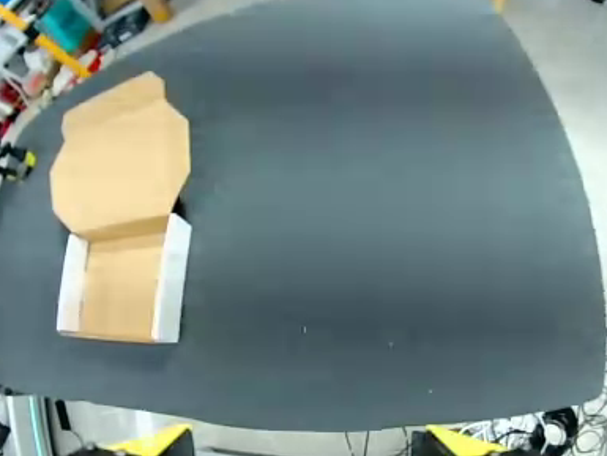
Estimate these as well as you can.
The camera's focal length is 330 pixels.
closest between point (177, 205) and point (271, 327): point (271, 327)
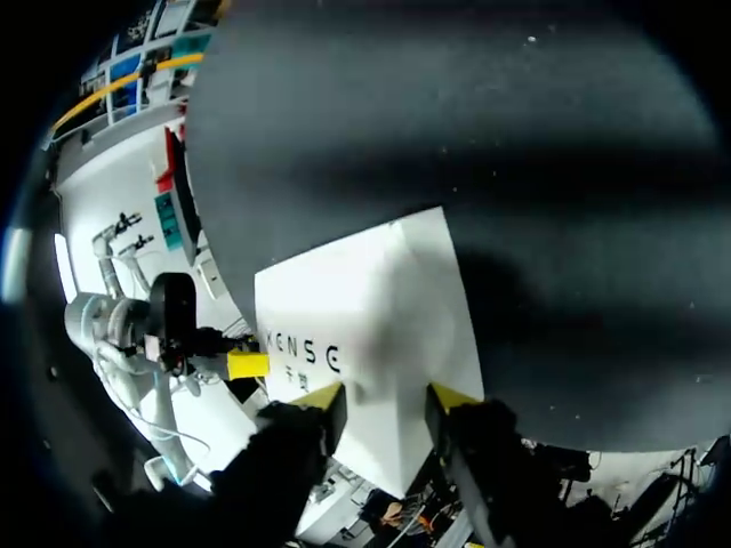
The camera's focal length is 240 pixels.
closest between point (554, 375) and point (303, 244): point (554, 375)
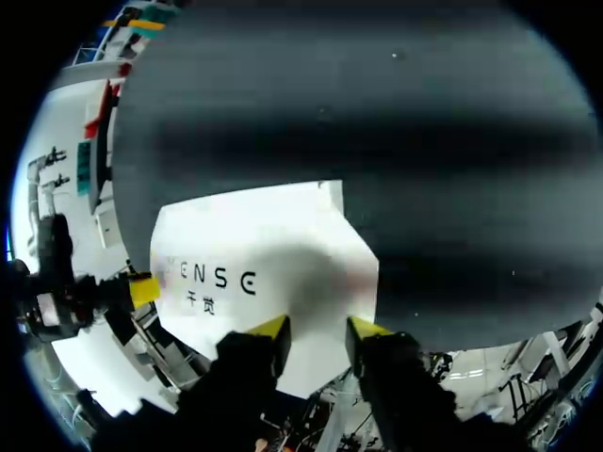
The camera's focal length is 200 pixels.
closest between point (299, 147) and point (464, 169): point (464, 169)
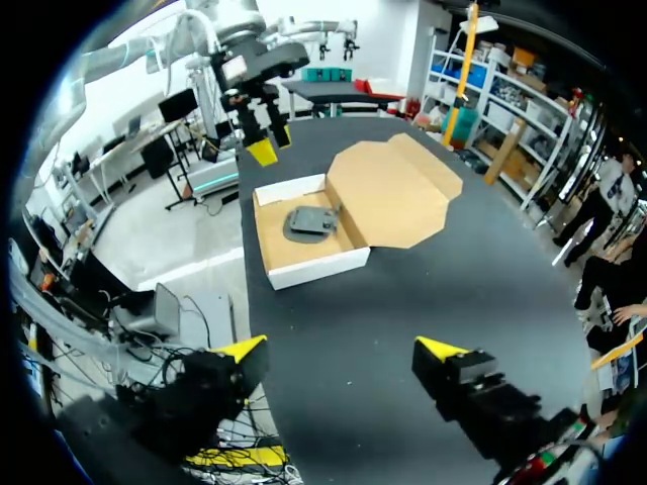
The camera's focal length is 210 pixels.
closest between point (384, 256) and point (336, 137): point (384, 256)
